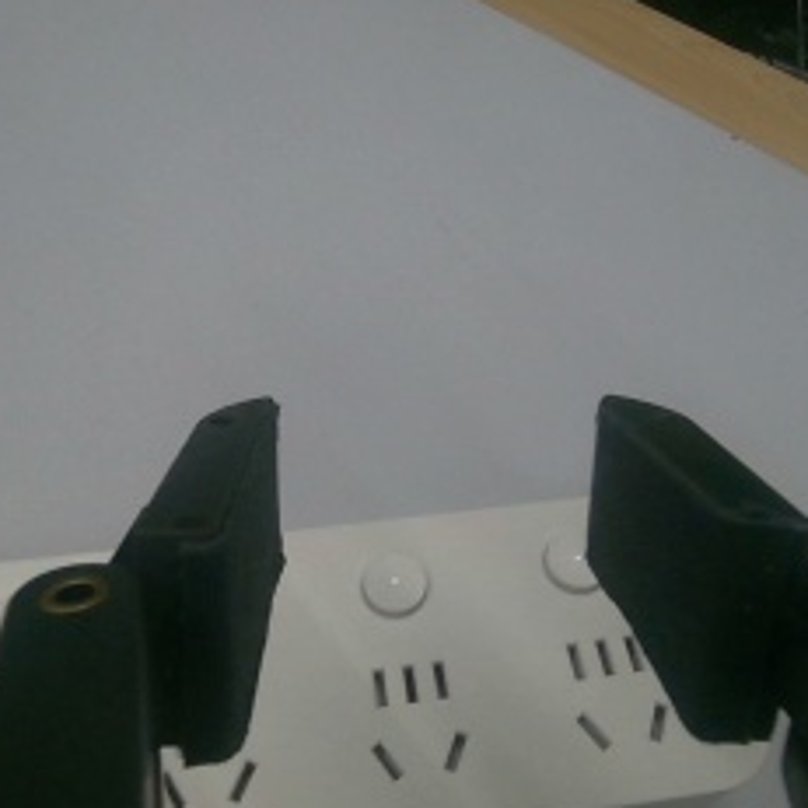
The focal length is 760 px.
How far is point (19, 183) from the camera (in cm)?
29.5
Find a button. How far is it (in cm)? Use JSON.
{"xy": [397, 575], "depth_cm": 16.8}
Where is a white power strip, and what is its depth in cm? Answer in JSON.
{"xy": [463, 711], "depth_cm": 15.2}
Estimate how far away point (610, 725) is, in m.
0.15
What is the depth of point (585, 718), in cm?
15.1
